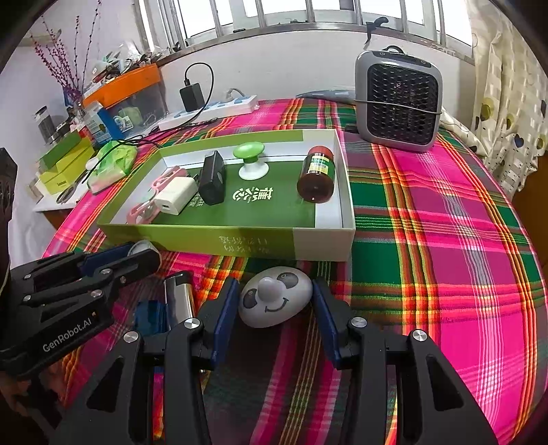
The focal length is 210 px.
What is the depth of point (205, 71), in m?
0.51
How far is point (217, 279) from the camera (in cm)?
14.7
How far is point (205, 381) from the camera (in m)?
0.10
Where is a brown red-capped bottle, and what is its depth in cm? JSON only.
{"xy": [316, 181], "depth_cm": 16.3}
